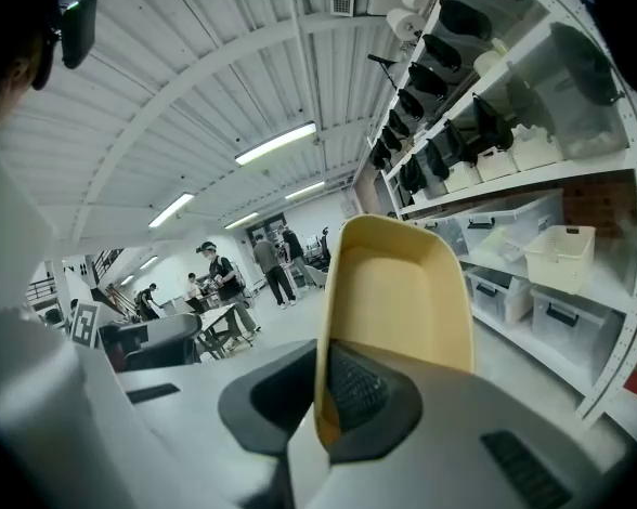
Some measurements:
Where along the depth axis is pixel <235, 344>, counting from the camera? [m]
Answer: Its depth is about 2.12 m.
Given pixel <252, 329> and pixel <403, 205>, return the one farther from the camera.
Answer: pixel <252, 329>
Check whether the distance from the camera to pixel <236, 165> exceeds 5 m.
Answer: no
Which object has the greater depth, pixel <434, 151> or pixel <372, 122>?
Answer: Pixel <372, 122> is farther.
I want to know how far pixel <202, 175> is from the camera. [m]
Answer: 2.52 m from the camera.
